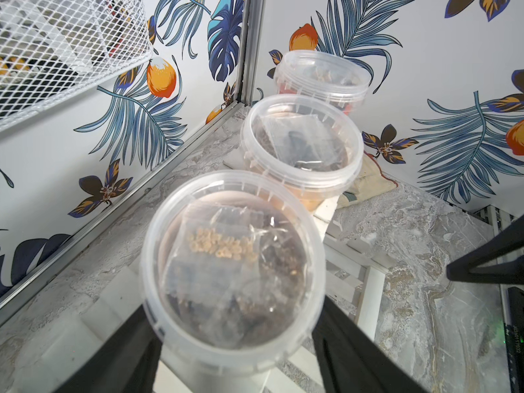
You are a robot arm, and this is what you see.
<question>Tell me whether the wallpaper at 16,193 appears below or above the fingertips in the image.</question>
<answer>above</answer>
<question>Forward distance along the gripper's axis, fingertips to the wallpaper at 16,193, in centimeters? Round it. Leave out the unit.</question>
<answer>22</answer>
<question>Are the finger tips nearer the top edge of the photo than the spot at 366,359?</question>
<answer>yes</answer>
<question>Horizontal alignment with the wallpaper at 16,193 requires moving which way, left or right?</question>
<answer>left</answer>
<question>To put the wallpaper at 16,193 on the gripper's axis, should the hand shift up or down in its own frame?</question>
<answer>down</answer>
